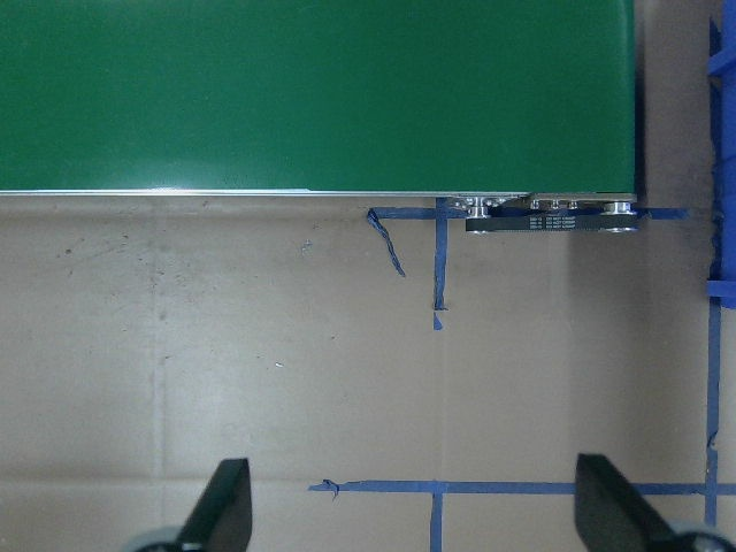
which of pixel (x=192, y=92) and pixel (x=108, y=353) does the camera see from farther away
Answer: pixel (x=108, y=353)
As seen in the photo, which lies farther from the camera: pixel (x=165, y=217) or pixel (x=223, y=56)?
Answer: pixel (x=165, y=217)
I'm trying to figure out if pixel (x=98, y=63) or pixel (x=29, y=496) is closer to the camera. Which?
Answer: pixel (x=98, y=63)
Tell me the distance between the camera and pixel (x=581, y=297). In centimeters, please.
Answer: approximately 46.6 cm
What is the distance between pixel (x=581, y=297) and pixel (x=165, y=217), measured point to point in centimeters?
Answer: approximately 37.2 cm
Work out how far pixel (x=223, y=56) is from pixel (x=192, y=92). In centimeters, please.
Answer: approximately 3.5 cm
